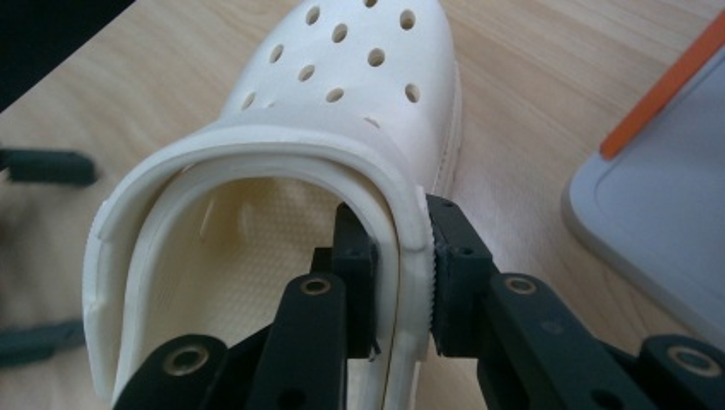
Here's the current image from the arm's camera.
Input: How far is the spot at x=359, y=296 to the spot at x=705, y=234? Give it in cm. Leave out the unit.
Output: 15.0
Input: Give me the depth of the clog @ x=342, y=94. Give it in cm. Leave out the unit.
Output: 11.7
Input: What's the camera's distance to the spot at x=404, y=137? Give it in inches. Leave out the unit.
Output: 4.1
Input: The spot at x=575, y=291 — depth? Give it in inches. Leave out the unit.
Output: 6.0
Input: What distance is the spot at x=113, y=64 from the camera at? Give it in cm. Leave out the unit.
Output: 26.7
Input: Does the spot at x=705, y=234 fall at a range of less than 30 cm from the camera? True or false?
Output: True
